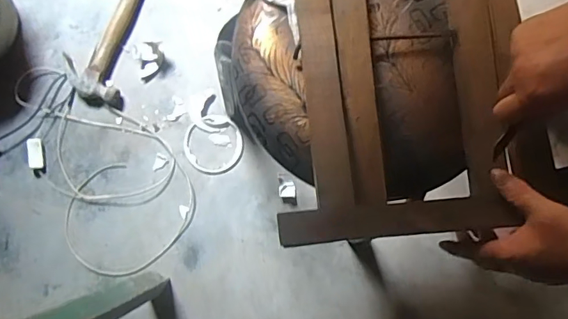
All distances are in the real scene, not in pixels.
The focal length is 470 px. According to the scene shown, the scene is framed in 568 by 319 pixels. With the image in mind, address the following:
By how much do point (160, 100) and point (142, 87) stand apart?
48 mm

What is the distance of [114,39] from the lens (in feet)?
3.241

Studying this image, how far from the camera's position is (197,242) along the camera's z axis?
0.944m

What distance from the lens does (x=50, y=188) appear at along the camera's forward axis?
958mm

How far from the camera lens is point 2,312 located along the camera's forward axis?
0.914m

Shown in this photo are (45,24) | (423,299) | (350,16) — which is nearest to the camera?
(350,16)

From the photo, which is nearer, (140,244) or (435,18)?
(435,18)

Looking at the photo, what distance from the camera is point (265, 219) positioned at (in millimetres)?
957

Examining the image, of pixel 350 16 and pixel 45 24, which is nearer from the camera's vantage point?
pixel 350 16

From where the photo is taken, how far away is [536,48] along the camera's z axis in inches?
13.85

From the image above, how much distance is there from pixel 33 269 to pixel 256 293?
0.453 meters

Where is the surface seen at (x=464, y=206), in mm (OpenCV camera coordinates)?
(160, 41, 413)

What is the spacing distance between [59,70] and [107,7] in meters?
0.173

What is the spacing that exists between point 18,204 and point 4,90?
9.84 inches

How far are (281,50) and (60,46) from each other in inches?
27.90

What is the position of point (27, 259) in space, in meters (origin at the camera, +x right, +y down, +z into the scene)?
(-0.520, 0.203, 0.941)

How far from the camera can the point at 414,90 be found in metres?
0.480

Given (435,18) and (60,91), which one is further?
(60,91)

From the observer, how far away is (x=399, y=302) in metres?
0.902

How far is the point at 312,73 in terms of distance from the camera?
0.449 metres

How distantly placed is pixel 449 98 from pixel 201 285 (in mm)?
638

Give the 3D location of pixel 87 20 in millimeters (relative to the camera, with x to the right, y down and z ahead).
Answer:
(-428, -303, 1016)

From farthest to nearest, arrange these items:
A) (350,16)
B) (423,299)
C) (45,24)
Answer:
1. (45,24)
2. (423,299)
3. (350,16)
